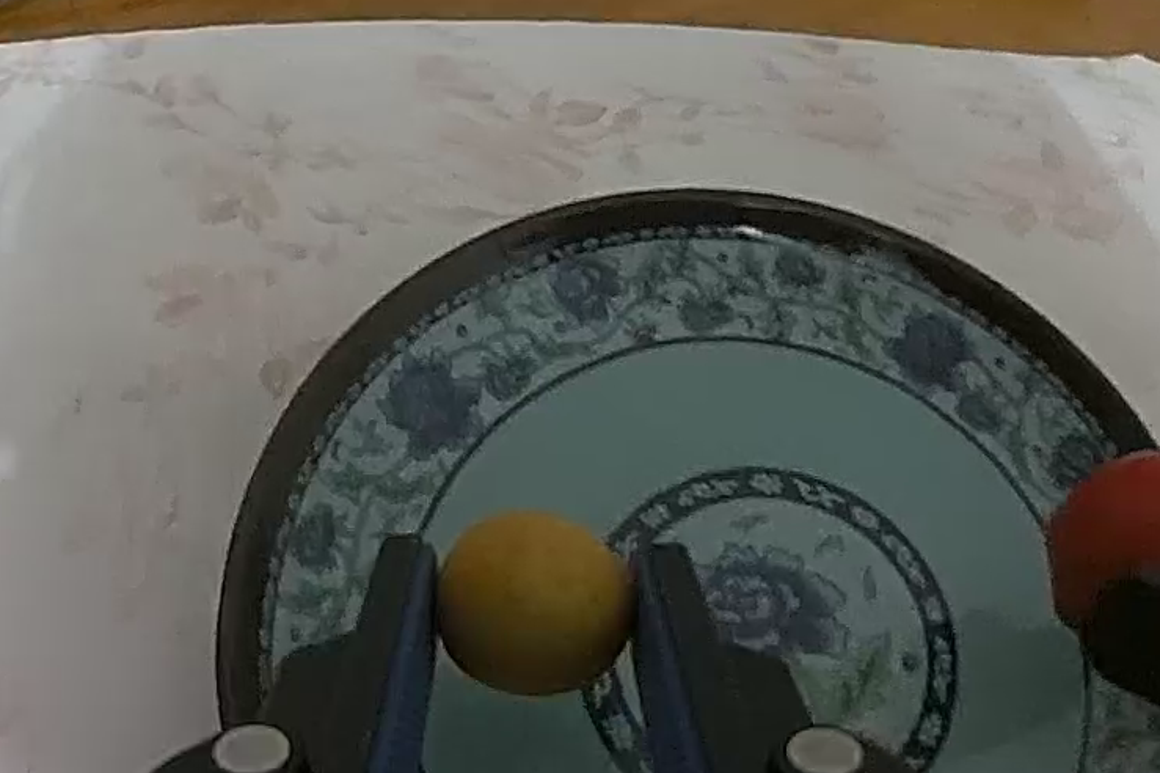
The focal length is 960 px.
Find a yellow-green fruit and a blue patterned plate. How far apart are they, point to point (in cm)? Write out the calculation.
Yellow-green fruit: at (532, 605), depth ≈ 10.8 cm
Blue patterned plate: at (777, 385), depth ≈ 18.0 cm
Difference across the image ≈ 5.2 cm
Depth difference = 18.0 - 10.8 = 7.2 cm
Distance = √(difference across the image² + depth difference²) = √(5.2² + 7.2²) = 8.9 cm
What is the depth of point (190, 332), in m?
0.182
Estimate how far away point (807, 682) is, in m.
0.145
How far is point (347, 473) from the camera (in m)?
0.152
